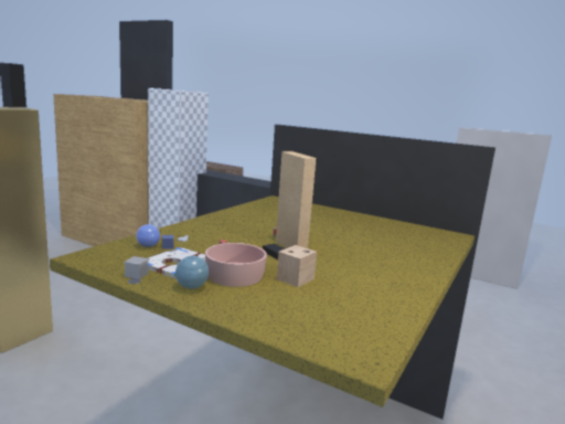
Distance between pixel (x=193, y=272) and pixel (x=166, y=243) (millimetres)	273 millimetres
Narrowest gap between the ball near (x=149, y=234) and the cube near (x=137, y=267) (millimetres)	133 millimetres
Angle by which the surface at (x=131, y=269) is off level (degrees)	90 deg
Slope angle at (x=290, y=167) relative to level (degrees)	90 deg
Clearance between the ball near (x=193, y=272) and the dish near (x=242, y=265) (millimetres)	12 millimetres
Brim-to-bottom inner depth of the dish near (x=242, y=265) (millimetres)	45 millimetres
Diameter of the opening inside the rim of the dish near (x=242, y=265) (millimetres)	125 millimetres
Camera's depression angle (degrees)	14 deg
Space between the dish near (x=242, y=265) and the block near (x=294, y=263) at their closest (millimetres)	26 millimetres
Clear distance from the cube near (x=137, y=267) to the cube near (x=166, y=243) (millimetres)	152 millimetres
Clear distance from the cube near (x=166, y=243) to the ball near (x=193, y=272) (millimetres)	205 millimetres
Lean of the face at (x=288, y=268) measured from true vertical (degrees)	0 deg
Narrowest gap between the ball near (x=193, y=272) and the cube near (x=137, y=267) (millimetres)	81 millimetres
